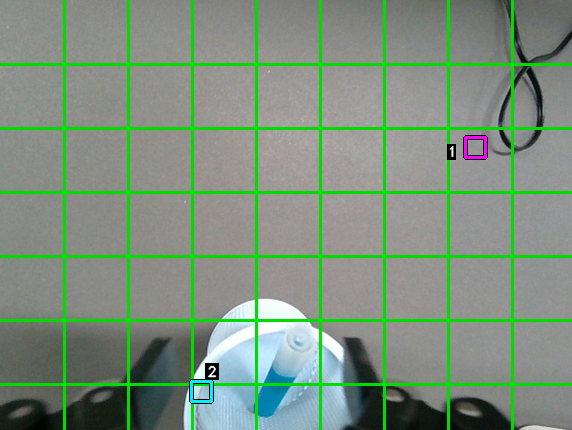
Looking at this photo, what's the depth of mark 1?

323 mm

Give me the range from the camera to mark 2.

186 mm

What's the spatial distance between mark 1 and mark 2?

277 mm

